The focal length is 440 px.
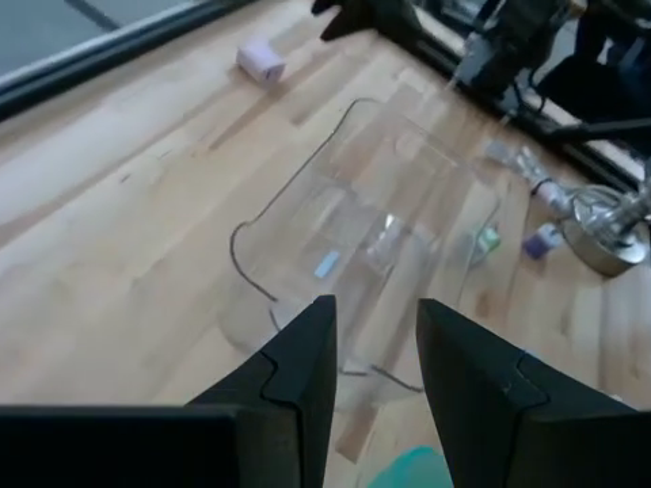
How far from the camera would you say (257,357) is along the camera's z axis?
0.244 feet

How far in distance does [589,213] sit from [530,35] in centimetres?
27.9

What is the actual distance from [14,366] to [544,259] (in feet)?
1.88

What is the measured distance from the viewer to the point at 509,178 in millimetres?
654

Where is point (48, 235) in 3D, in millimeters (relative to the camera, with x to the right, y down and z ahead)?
(-217, -7, 348)

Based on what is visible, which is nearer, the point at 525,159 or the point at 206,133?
the point at 206,133

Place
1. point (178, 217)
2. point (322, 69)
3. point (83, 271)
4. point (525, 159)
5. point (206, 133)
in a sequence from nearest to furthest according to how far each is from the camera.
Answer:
point (83, 271) → point (178, 217) → point (206, 133) → point (322, 69) → point (525, 159)

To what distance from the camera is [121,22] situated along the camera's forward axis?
6.395 ft

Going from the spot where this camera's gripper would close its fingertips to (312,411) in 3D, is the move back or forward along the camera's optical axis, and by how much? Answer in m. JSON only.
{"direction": "back", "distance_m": 0.039}

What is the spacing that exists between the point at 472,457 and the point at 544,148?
2.692 feet

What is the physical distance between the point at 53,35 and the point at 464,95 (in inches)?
68.22

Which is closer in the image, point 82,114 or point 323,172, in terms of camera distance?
point 82,114

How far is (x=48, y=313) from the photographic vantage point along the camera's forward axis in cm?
31.7

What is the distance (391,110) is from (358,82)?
0.07 metres

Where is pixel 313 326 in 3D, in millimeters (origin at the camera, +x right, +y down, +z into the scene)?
(-2, 16, 88)

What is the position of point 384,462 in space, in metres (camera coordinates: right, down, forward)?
(0.047, 0.174, 0.345)

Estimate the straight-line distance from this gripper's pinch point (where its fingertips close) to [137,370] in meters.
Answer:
0.27

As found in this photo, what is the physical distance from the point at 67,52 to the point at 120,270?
0.824 ft

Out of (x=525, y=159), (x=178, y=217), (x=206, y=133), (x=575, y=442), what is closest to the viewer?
(x=575, y=442)

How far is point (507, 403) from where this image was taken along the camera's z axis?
6.0 centimetres

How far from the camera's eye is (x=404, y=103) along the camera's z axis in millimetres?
661

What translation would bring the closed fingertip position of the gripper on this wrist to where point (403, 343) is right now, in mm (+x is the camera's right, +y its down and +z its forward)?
(61, 74, 305)

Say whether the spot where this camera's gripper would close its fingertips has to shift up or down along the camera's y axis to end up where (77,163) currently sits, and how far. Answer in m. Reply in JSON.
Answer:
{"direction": "up", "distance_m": 0.091}

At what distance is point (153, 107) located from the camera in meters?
0.46

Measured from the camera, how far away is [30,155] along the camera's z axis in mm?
379

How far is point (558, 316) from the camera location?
0.52 m

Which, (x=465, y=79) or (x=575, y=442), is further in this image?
(x=465, y=79)
